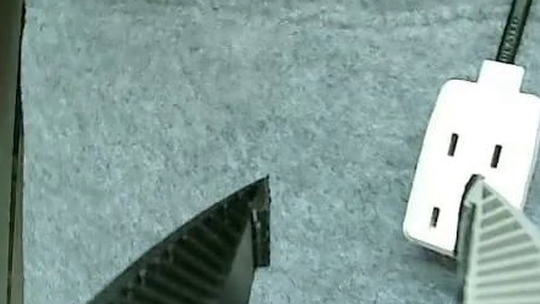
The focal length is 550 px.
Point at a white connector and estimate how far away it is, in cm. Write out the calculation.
Location: (484, 131)
Opposite edges: (422, 144), (532, 174)
Apparent span = sqrt((532 - 422)**2 + (174 - 144)**2) = 114 px
True span ~ 3.1 cm
Depth = focal length * true span / apparent span = 550 * 3.1 / 114 = 15.0 cm
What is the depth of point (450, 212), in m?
0.16
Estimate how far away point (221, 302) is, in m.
0.10
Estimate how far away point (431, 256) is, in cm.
18.4
